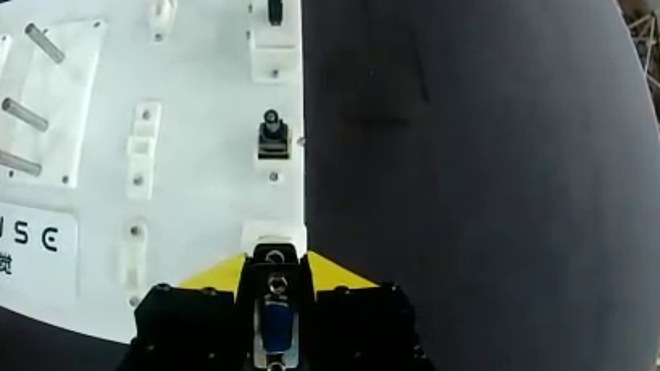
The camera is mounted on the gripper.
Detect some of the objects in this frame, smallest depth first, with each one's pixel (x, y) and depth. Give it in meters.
- metal rod: [10, 107], 0.143 m
- black connector: [273, 133], 0.171 m
- metal rod: [45, 44], 0.174 m

